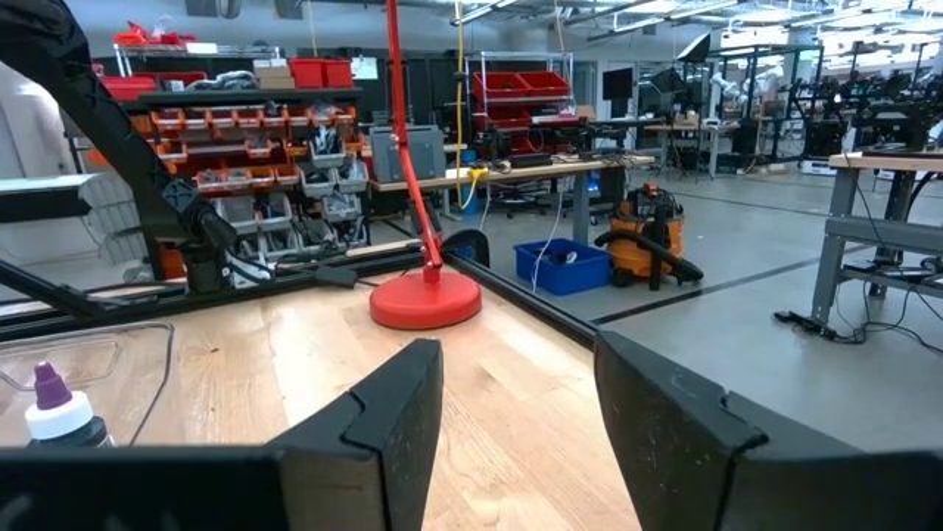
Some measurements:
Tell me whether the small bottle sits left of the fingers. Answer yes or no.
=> Yes
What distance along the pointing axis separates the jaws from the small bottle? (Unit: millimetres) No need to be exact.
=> 116 millimetres
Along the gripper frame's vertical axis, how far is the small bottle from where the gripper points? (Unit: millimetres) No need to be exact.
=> Down 117 millimetres
